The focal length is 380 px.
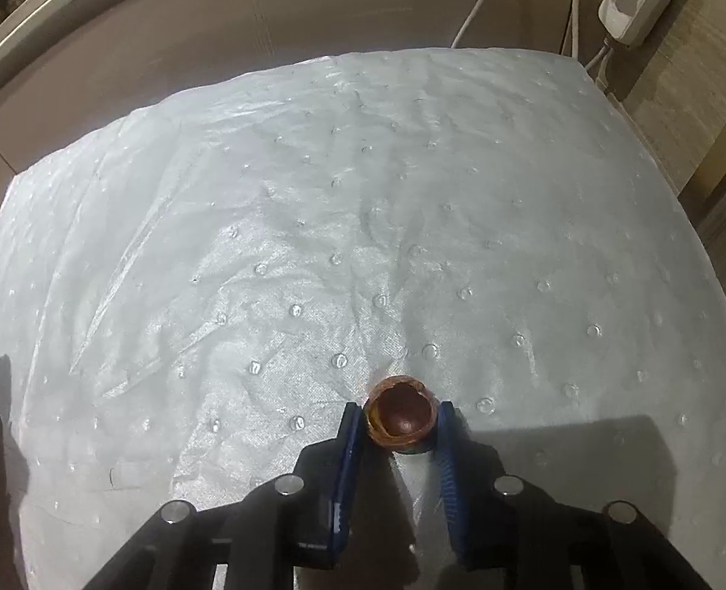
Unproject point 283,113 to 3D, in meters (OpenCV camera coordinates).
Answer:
(-0.052, -0.115, 0.216)

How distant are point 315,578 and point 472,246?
5.65 inches

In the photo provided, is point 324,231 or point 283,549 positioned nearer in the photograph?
point 283,549

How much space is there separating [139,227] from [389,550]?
0.665 feet

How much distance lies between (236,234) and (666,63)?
0.36m

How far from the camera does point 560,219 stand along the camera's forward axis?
0.16m

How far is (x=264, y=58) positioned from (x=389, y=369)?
34.3 centimetres

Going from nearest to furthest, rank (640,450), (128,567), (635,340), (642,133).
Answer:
(128,567) → (640,450) → (635,340) → (642,133)

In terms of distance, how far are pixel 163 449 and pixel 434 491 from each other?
10.7 cm

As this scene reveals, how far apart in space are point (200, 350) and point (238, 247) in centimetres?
5.1

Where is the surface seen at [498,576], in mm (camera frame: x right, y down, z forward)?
(43, 94, 94)

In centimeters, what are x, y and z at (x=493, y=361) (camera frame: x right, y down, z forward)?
(4.8, 2.4, 13.0)

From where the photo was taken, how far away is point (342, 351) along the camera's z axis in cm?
13.9

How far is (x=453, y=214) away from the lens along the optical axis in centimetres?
16.3

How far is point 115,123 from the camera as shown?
0.864ft

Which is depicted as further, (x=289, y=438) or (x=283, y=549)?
(x=289, y=438)

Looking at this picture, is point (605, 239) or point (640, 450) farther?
point (605, 239)

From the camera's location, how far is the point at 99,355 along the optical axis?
15.2 centimetres

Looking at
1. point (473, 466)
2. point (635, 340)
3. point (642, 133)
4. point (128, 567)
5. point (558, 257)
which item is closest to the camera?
point (128, 567)

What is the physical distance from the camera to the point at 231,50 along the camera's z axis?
0.30 metres

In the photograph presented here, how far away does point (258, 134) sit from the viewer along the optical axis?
20.9 cm

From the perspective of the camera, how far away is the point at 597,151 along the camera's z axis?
0.18 meters

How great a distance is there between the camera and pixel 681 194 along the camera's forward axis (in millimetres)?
173
